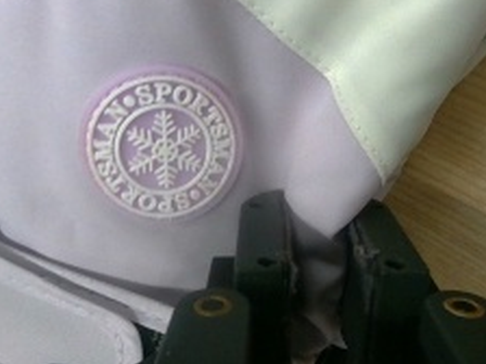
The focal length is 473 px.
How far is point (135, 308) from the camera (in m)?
0.096
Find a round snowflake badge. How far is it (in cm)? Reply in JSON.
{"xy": [164, 148], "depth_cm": 8.9}
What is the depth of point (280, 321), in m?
0.076
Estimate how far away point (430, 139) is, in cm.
12.7
